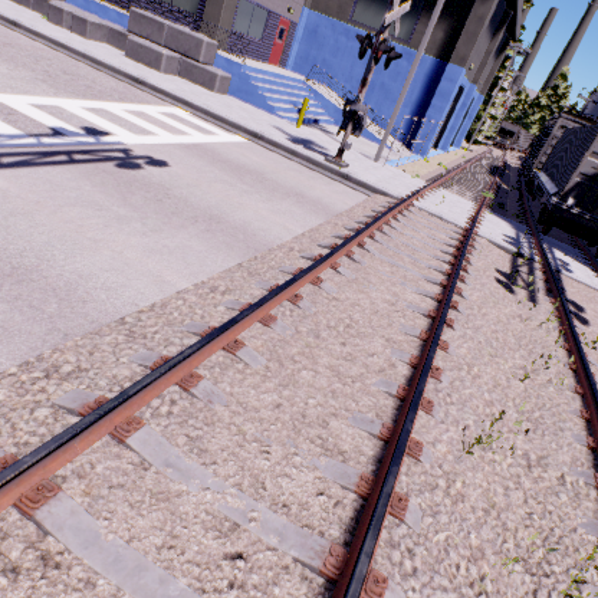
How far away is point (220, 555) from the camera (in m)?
3.00

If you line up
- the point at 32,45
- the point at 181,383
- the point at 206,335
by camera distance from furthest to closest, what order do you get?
the point at 32,45 > the point at 206,335 > the point at 181,383

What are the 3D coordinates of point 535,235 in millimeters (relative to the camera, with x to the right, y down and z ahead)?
(8536, -2302, 16139)

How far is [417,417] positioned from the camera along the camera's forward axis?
4923 mm

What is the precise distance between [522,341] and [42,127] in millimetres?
10179

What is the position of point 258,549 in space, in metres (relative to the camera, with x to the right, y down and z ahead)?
(-0.27, 1.68, 3.11)

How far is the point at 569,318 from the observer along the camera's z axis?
9054mm

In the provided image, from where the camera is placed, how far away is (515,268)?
39.8ft

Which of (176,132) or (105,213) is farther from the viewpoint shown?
(176,132)

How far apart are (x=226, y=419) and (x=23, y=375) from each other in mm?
1665

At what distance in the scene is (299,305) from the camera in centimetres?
617

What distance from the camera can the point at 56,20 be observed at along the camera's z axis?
2055cm

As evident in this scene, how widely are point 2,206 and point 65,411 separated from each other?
4016mm

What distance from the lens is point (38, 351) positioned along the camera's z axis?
4.27 m

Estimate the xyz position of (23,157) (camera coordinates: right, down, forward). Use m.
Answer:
(-4.56, -2.36, 7.88)

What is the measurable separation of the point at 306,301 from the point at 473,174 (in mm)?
24936

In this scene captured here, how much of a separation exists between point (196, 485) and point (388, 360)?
3130 millimetres

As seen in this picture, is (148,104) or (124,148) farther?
(148,104)

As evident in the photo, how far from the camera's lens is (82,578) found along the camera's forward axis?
8.68 feet

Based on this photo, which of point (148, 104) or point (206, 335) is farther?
point (148, 104)

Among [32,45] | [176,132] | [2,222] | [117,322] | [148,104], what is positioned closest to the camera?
[117,322]

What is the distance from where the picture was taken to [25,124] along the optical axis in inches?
366

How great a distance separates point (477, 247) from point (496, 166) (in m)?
31.5
